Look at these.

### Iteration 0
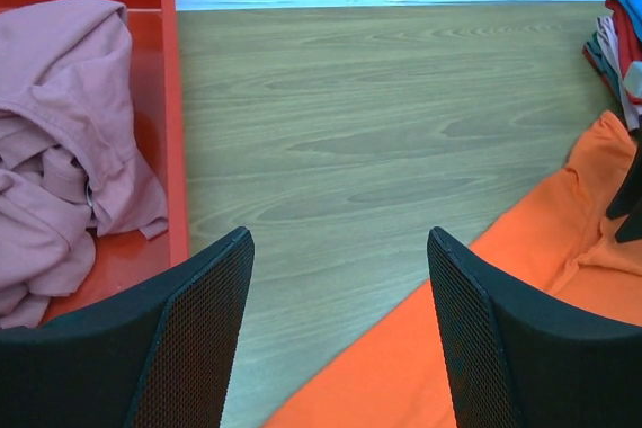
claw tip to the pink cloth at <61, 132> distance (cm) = 27.2

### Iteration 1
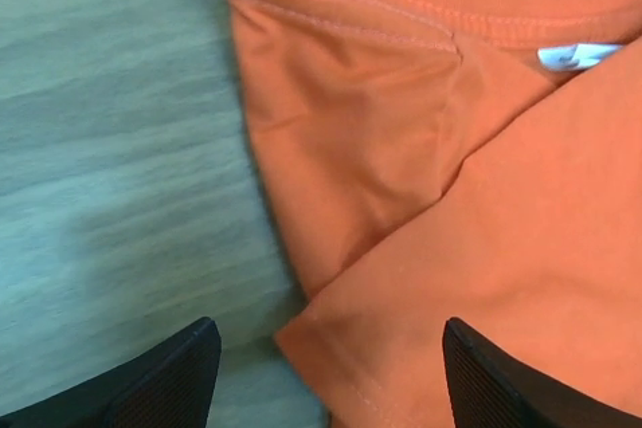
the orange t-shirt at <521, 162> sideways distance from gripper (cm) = right 6.8
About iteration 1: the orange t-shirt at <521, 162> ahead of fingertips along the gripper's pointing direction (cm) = 6.6
